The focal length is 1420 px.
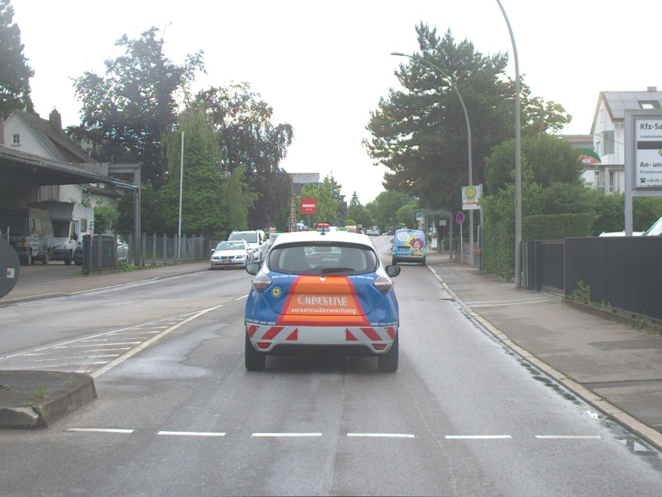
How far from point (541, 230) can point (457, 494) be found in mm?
35577

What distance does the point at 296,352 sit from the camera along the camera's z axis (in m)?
14.7

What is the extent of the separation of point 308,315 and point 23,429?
486cm

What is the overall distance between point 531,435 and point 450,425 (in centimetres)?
82

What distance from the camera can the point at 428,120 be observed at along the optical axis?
3064 inches

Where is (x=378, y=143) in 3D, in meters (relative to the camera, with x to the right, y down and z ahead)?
(2.65, -5.76, 78.59)

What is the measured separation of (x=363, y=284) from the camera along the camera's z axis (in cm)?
1492

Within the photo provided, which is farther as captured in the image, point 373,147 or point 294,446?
point 373,147

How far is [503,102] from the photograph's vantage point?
7839 cm

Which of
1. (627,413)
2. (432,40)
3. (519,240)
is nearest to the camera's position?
(627,413)

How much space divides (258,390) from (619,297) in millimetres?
11981

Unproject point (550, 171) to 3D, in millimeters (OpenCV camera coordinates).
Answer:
(7177, -2500, 46285)

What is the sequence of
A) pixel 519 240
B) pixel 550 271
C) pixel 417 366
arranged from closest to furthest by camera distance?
pixel 417 366 → pixel 550 271 → pixel 519 240

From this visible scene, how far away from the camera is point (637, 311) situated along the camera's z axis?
910 inches

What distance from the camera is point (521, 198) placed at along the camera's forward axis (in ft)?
146

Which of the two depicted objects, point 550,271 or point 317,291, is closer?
point 317,291

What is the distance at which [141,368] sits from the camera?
16267 millimetres

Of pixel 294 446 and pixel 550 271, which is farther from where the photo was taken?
pixel 550 271

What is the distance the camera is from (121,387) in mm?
14349

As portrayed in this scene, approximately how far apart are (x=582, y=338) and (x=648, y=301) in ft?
5.68

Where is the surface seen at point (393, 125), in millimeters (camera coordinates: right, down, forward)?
(3341, -6542, 75757)

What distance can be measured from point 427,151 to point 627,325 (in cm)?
5228

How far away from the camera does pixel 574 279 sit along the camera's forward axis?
107 feet
